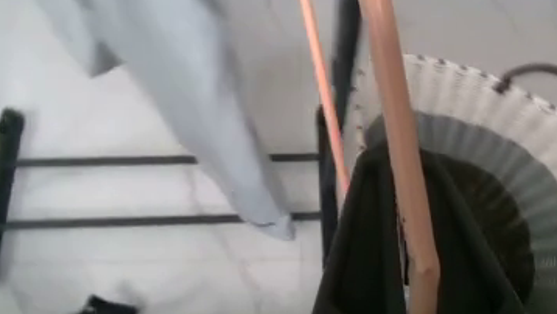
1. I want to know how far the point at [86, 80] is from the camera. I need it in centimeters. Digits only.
128.4
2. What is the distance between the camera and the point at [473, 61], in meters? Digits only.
1.262
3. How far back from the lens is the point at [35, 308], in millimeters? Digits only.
1093
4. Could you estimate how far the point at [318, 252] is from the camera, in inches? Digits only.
43.7
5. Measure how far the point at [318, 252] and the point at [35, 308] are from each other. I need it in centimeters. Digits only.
58.9
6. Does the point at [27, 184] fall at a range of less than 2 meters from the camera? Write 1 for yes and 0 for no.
1
